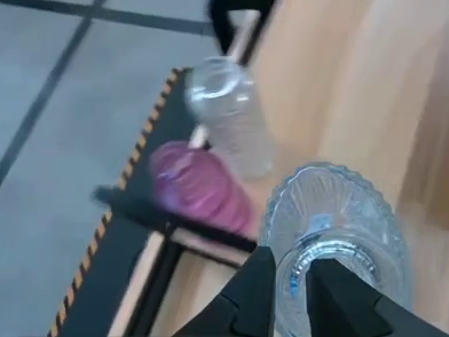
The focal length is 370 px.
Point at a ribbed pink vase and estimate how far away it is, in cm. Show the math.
Location: (201, 191)
Endpoints: (190, 216), (213, 155)
Size in the image = sqrt((213 - 190)^2 + (216 - 155)^2) = 65 px
True size: about 5.1 cm
Distance = focal length * true size / size in the image = 370 * 5.1 / 65 = 29.0 cm
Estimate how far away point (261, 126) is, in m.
0.33
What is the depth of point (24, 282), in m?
1.38
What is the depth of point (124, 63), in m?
1.68
